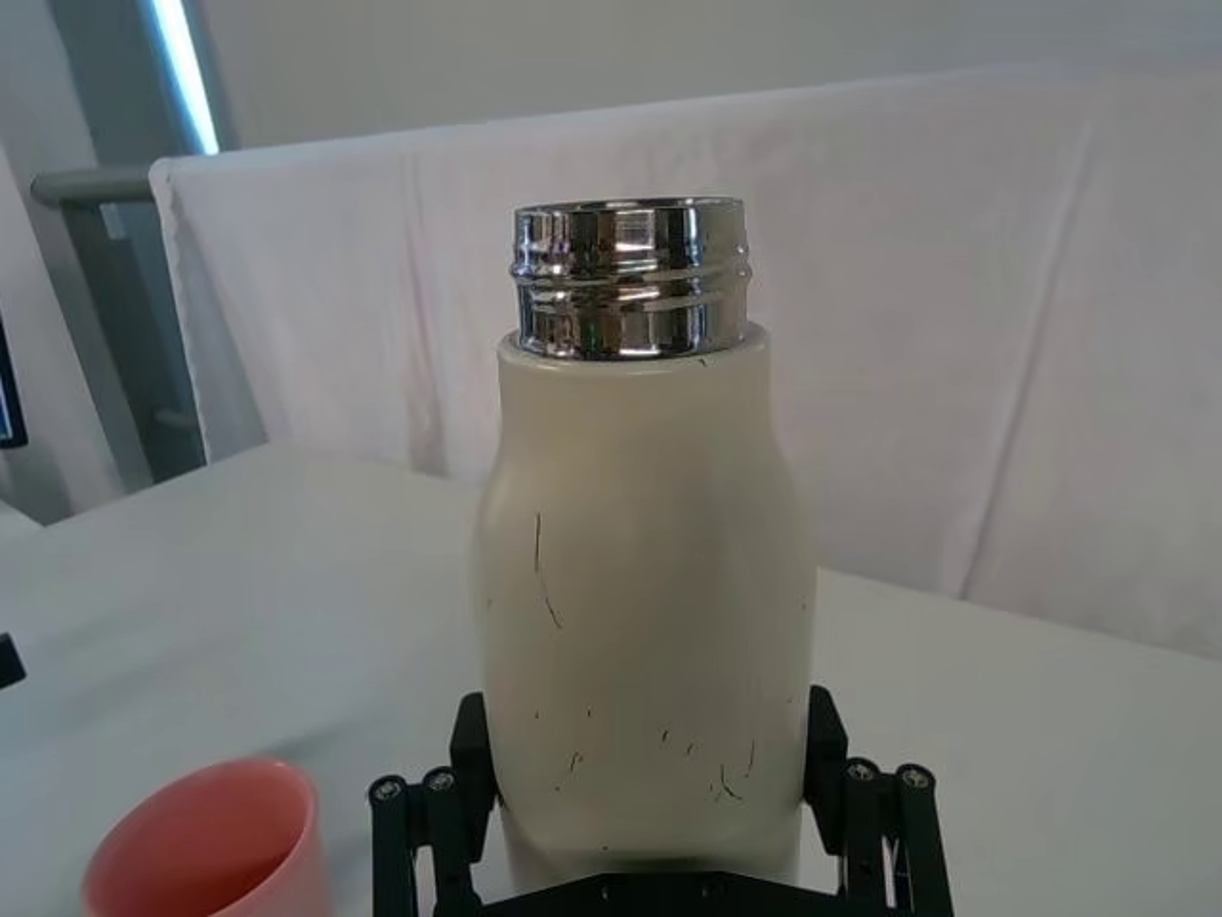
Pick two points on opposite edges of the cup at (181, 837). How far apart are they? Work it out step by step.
Real span ≈ 7.0 cm
Edges: (105, 837), (319, 837)
Span in pixels = 319 - 105 = 214 px
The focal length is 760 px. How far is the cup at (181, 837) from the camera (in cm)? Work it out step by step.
Depth = focal length · real span / span in pixels = 760 · 7.0 / 214 = 24.9 cm
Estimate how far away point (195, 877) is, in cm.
26.2
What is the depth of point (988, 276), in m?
0.449
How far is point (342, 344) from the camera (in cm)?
81.7
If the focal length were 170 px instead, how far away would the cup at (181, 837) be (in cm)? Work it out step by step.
Depth = focal length · real span / span in pixels = 170 · 7.0 / 214 = 5.6 cm
